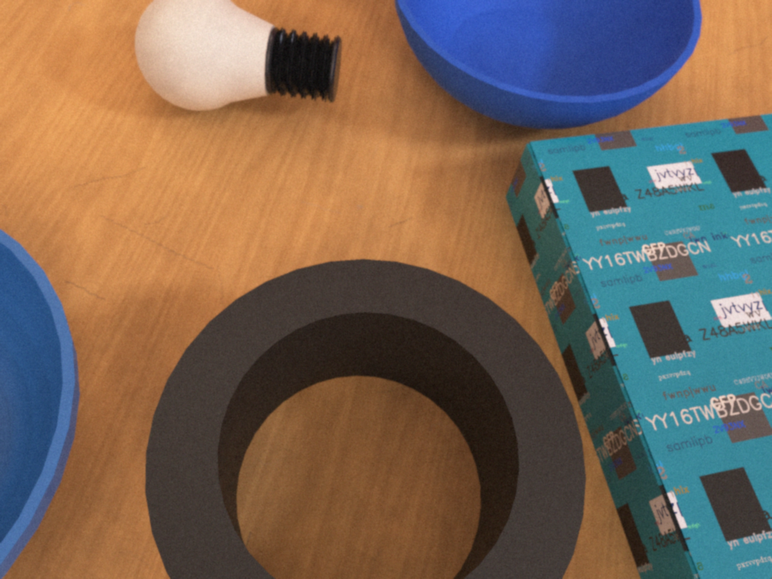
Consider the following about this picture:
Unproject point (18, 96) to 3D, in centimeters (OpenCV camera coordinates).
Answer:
(-14.7, -7.7, 28.3)

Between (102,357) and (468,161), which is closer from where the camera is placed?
(102,357)

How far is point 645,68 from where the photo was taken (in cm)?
29.3

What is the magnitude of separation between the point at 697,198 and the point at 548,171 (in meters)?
0.05

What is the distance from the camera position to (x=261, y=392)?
208 mm

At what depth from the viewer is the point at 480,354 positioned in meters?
0.19

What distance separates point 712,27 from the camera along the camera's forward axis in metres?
0.34

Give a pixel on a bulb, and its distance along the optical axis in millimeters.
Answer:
(230, 56), 258 millimeters

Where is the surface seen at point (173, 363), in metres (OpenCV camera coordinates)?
(-0.071, 0.025, 0.236)

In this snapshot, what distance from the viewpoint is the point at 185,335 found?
24.1cm

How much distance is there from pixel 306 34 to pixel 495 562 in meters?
0.20

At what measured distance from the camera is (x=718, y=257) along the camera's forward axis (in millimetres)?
235

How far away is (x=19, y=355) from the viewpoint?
0.719 ft

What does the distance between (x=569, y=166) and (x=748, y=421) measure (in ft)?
0.33

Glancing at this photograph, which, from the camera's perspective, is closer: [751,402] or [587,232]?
[751,402]

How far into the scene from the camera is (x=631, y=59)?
30.3cm

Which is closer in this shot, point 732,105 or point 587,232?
point 587,232

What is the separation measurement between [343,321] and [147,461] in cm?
6.3
